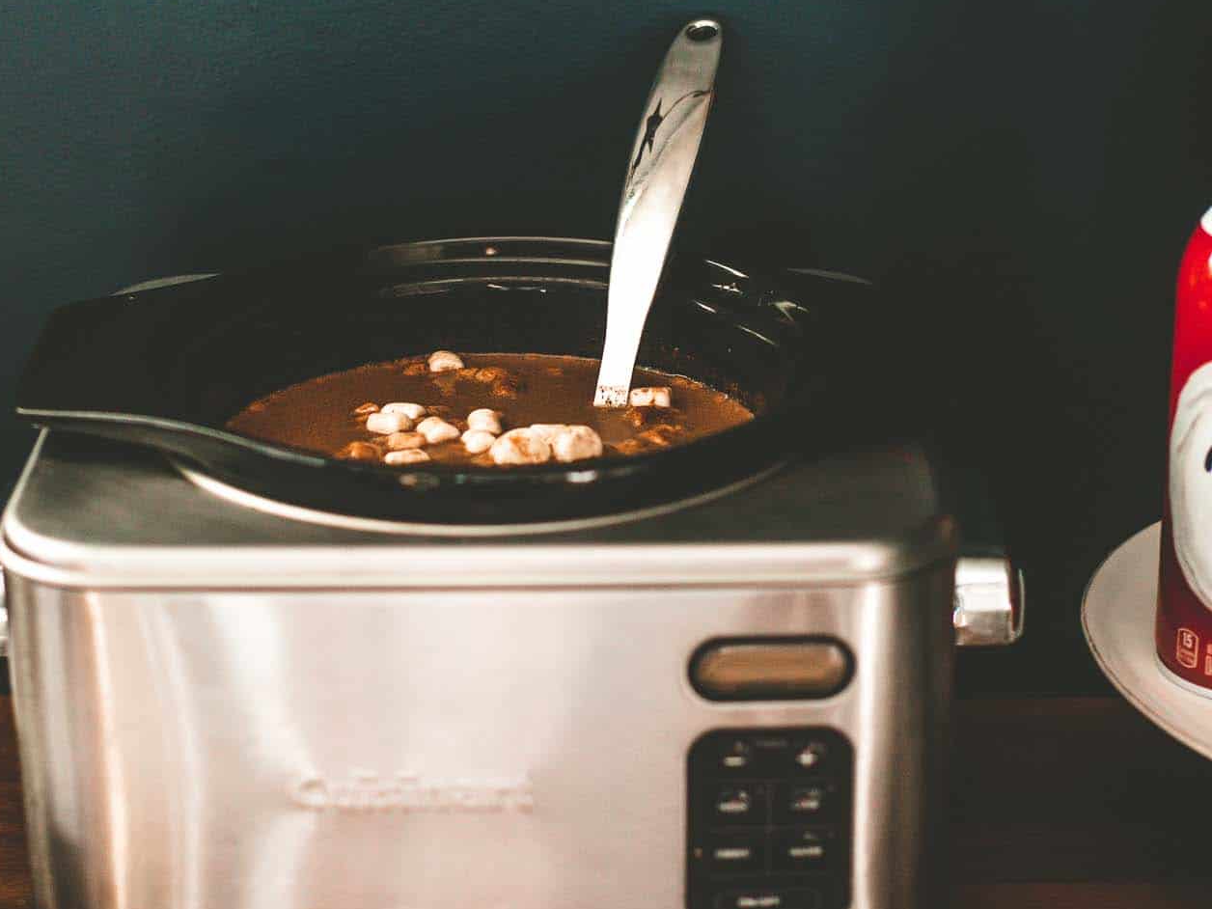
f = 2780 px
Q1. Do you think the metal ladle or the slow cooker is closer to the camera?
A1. Pretty sure it's the slow cooker.

